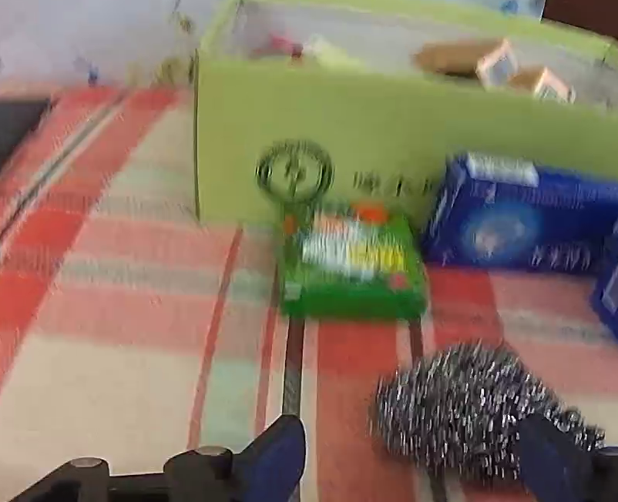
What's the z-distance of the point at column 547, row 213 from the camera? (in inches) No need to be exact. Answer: 10 in
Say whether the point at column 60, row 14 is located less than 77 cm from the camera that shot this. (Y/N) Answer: Y
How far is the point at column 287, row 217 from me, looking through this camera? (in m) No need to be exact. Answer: 0.26 m
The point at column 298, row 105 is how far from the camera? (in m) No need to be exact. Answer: 0.24 m
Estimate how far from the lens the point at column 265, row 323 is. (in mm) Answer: 233 mm
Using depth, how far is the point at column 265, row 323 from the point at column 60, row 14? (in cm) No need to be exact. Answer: 34 cm
